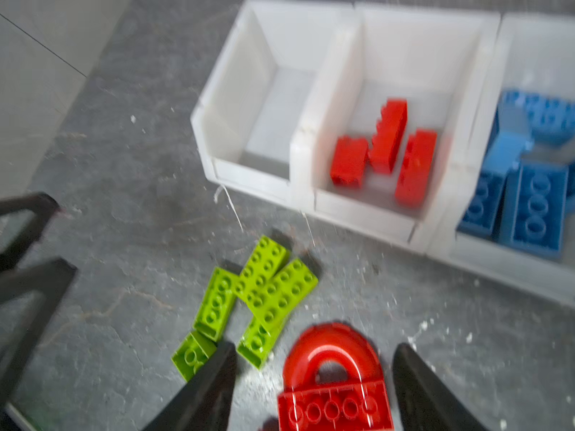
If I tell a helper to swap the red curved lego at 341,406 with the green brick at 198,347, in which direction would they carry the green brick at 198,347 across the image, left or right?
right

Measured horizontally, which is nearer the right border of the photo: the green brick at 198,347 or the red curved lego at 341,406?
the red curved lego

